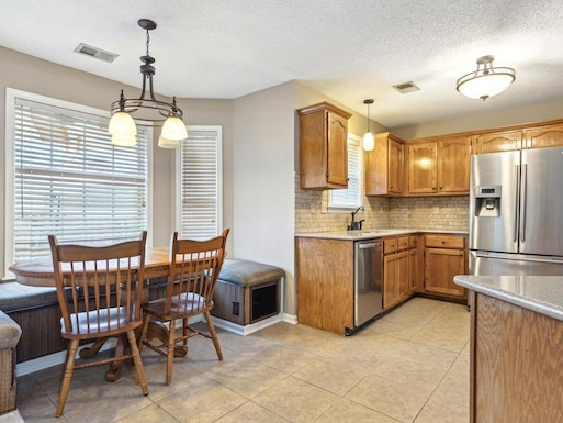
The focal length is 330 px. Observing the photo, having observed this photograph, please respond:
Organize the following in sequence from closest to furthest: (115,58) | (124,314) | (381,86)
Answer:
(124,314) < (115,58) < (381,86)

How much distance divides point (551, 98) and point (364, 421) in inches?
173

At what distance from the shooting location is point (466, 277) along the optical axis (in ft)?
4.34

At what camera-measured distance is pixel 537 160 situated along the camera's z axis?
3.57 m

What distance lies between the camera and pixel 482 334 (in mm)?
1231

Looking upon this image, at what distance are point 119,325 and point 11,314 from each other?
0.93 meters

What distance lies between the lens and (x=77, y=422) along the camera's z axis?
1.76 m

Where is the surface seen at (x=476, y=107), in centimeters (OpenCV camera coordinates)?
(254, -136, 443)

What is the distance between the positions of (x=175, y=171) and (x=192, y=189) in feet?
0.95

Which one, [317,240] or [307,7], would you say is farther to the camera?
[317,240]

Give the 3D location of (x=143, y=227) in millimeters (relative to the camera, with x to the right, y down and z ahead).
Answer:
(-1563, 188, 3626)

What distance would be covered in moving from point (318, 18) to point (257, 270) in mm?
2237

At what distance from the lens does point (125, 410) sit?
1.89m

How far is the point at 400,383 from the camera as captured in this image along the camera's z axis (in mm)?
2264

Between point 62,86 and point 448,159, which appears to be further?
point 448,159

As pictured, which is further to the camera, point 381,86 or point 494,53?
point 381,86

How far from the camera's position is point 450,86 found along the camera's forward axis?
370cm

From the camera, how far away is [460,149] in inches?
180

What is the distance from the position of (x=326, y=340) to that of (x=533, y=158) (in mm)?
2899

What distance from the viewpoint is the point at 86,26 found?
2.42 m

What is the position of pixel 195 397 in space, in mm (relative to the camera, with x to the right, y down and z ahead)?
(-551, 1189, 2049)

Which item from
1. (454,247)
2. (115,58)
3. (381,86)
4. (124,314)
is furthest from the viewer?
(454,247)

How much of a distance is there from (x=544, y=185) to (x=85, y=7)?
440cm
